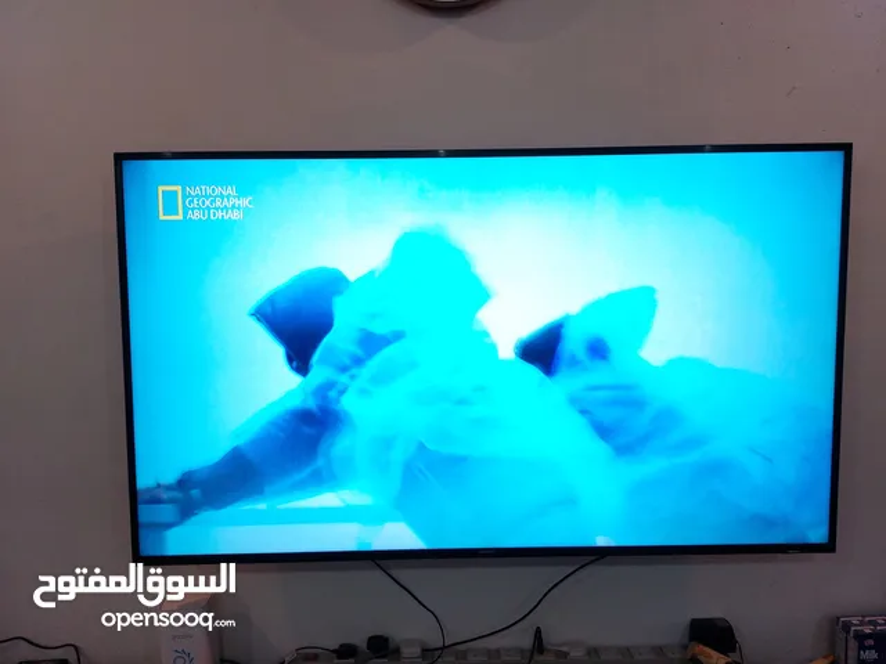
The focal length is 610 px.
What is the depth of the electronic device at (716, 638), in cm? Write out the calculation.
Edge pixels: (687, 639), (737, 639)
Actual span ≈ 10.1 cm
Span in the image = 737 − 687 = 50 px
Distance = focal length × actual span / span in the image = 610 × 10.1 / 50 = 123.2 cm
